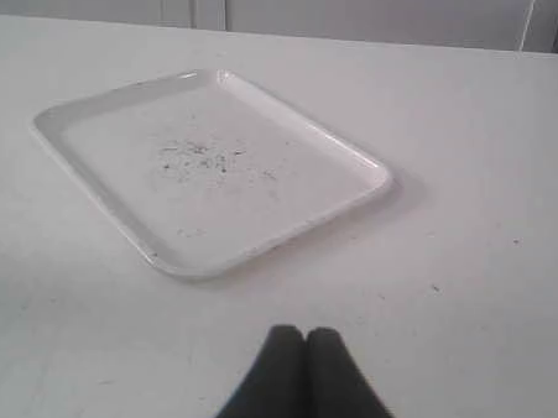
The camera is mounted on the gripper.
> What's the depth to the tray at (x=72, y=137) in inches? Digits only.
19.8
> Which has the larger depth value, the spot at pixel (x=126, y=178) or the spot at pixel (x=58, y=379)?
spot at pixel (x=126, y=178)
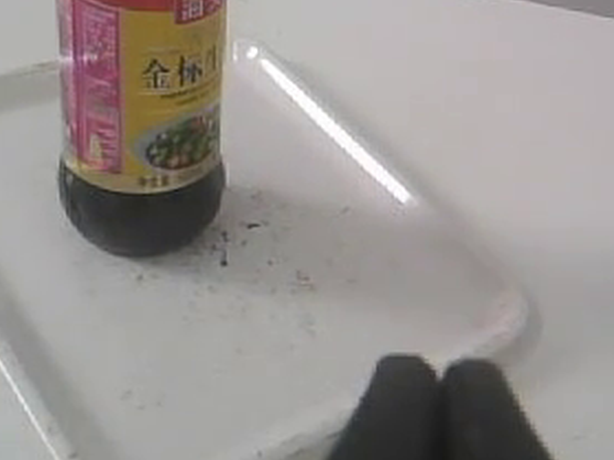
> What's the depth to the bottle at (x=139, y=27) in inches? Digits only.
15.1
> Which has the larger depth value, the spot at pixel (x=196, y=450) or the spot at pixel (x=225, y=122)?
spot at pixel (x=225, y=122)
